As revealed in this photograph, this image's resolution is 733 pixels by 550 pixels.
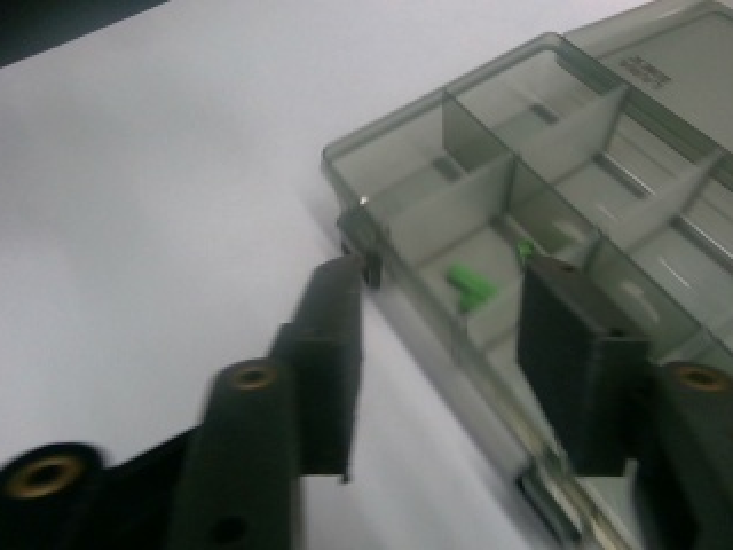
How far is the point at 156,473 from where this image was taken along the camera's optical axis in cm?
6.4

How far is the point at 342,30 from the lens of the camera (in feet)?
1.037

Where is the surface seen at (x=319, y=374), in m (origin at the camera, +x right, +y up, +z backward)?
(-0.007, -0.015, -0.075)

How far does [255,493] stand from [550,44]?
0.246 m

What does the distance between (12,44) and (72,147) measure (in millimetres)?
125

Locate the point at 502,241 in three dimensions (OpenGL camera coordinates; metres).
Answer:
(0.062, 0.015, -0.223)

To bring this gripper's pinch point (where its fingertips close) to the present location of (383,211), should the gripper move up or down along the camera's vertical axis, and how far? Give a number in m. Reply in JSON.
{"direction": "up", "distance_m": 0.037}

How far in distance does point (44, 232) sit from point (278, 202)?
0.123 meters

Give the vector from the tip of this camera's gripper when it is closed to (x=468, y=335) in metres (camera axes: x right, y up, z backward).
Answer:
(0.018, -0.013, -0.048)

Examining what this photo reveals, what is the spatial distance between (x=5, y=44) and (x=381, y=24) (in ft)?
0.850

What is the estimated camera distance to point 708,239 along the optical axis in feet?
0.682

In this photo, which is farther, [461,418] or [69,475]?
[461,418]

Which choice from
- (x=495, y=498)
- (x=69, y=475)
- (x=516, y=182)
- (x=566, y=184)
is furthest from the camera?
(x=566, y=184)

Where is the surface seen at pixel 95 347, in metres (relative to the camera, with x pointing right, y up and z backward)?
(-0.120, -0.032, -0.228)

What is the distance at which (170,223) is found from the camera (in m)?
0.257

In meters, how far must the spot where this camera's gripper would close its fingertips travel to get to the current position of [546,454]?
0.065

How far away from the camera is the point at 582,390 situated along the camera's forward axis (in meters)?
0.074

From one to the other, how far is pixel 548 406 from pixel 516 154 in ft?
0.437

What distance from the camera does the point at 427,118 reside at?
8.91 inches

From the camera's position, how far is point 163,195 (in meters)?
0.267

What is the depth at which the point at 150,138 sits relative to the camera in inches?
11.43

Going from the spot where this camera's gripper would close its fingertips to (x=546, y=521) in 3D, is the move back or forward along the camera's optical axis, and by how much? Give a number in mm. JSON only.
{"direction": "forward", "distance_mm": 44}

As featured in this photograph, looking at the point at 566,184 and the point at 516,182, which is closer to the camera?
the point at 516,182

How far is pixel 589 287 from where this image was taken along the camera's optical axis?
0.084m

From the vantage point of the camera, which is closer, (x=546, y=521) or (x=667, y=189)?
(x=546, y=521)

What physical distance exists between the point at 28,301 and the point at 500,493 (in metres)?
0.230

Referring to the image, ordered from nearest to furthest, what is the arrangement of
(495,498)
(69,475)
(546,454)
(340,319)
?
(69,475) < (340,319) < (546,454) < (495,498)
